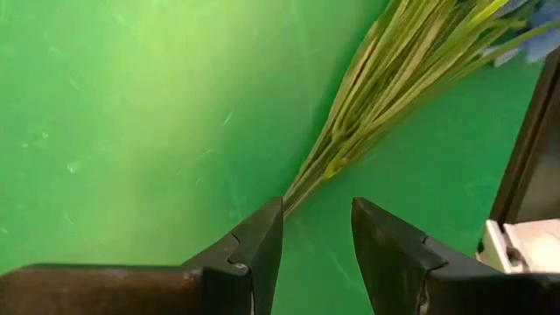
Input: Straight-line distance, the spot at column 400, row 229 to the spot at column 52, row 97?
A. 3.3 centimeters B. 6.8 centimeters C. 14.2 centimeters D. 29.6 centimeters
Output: C
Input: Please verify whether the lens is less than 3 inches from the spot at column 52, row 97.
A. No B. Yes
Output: A
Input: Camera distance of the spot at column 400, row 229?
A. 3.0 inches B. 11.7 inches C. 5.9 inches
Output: A
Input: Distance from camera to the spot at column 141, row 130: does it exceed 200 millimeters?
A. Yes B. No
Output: B
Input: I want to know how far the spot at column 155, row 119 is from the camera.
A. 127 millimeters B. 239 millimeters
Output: A
